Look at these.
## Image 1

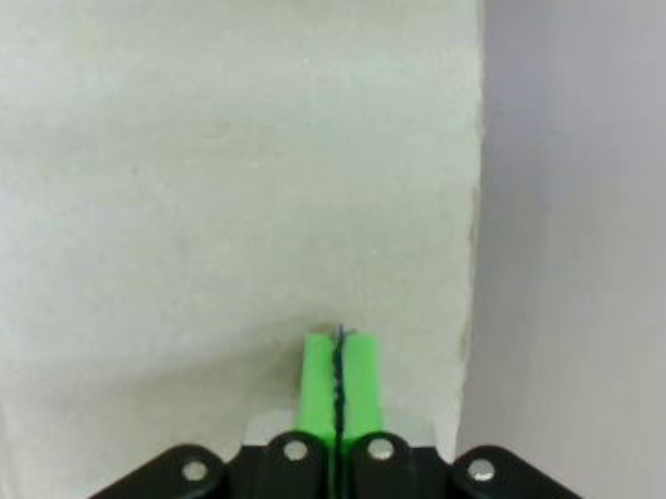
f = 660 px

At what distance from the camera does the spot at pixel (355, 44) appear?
0.117 m
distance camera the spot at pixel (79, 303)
0.125 m
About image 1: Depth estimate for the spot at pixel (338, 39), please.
0.116 m
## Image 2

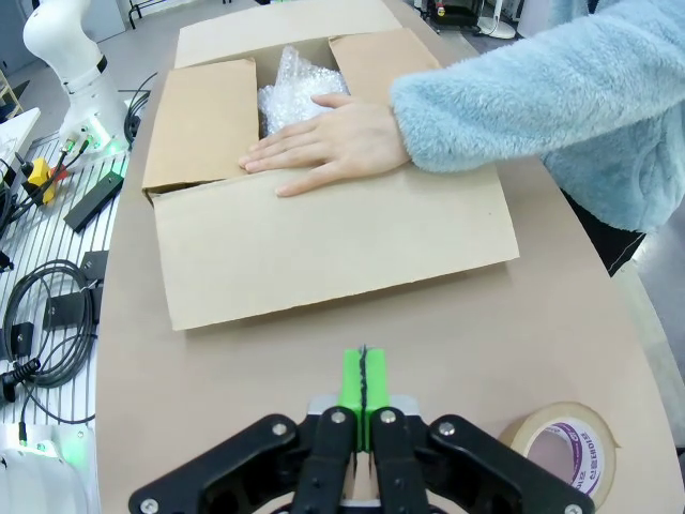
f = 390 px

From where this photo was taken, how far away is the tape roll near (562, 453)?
0.288 m
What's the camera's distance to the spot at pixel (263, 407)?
0.324 m
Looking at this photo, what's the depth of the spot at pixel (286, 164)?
0.334 m
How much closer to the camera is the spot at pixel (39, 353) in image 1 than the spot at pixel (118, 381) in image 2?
0.207 m
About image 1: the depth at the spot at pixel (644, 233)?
0.228 m
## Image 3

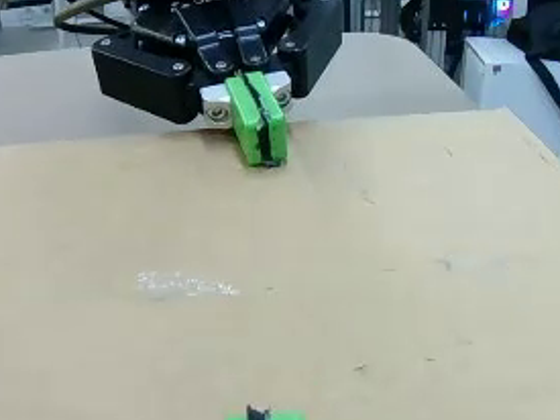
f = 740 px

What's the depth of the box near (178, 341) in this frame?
0.204 m
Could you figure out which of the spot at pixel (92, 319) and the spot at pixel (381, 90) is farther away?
the spot at pixel (381, 90)
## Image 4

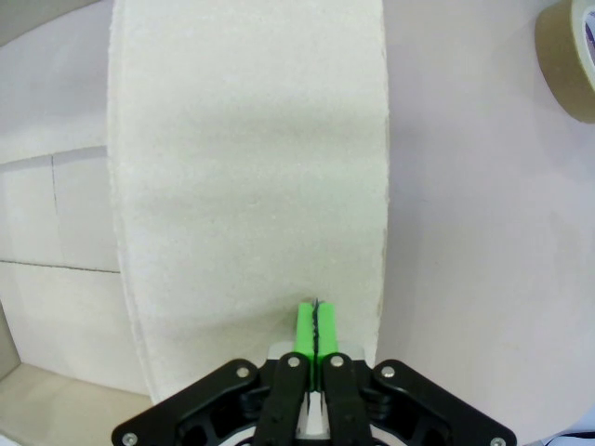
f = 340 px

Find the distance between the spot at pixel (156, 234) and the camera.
0.120 m
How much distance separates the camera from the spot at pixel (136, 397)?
0.253 m
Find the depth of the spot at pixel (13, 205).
0.220 m
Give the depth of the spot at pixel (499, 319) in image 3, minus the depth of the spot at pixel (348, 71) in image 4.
0.097 m
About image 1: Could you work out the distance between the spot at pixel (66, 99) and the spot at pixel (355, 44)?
0.055 m
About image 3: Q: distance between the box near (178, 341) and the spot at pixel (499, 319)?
0.094 m
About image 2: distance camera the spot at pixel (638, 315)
1.285 m
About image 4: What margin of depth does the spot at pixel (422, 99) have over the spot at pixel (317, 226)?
0.075 m
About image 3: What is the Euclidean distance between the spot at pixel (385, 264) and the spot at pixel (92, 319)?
0.095 m
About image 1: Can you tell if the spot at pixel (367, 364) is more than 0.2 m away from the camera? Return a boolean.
false
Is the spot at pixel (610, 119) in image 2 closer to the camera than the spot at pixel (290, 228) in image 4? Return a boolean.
false
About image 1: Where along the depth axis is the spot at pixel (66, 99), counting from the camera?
0.112 m
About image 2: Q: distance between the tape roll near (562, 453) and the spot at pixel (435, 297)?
0.206 m
